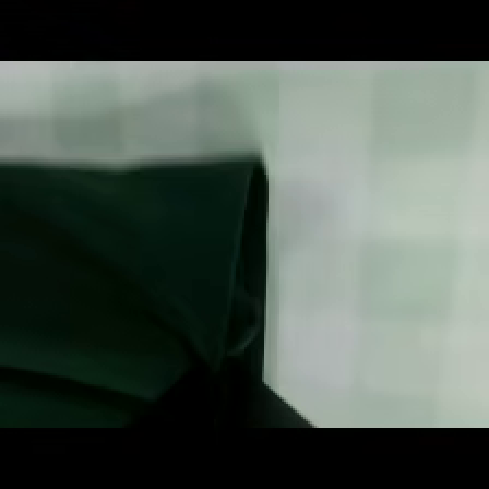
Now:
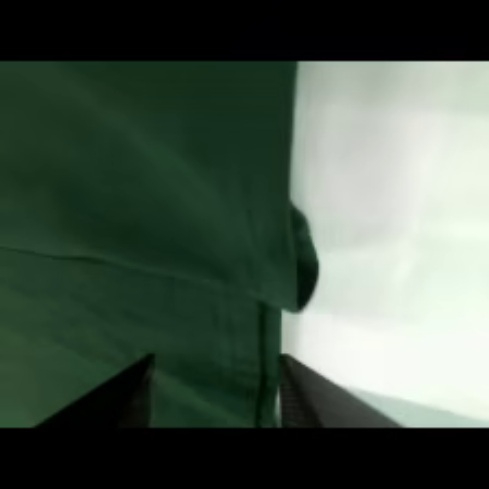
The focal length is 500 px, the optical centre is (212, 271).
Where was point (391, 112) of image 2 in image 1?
[335, 303]
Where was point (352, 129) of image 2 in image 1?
[311, 313]
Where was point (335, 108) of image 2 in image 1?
[300, 299]
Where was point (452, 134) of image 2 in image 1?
[374, 318]
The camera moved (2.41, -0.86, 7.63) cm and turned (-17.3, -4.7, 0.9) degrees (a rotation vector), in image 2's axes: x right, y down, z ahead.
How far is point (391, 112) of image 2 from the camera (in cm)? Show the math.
Match in image 1: (335, 303)
Lens distortion: small
Without the rotation = (335, 303) rotated by (17.3, 4.7, -0.9) degrees = (383, 146)
Shift in y = 146 - 112 = 34 px
Pixels from centre = 146 - 271 = -125 px
Depth = (focal length * move down - pixels from centre * move ahead) / shift = (500 * (-0.86) - (-125) * 7.63) / 34 = (-430 - (-953.75)) / 34 = 523.75 / 34 = 15.4 cm
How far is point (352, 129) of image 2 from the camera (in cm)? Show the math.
Match in image 1: (311, 313)
Lens distortion: small
Without the rotation = (311, 313) rotated by (17.3, 4.7, -0.9) degrees = (357, 157)
Shift in y = 157 - 129 = 28 px
Pixels from centre = 157 - 271 = -114 px
Depth = (focal length * move down - pixels from centre * move ahead) / shift = (500 * (-0.86) - (-114) * 7.63) / 28 = (-430 - (-869.82)) / 28 = 439.82 / 28 = 15.7 cm
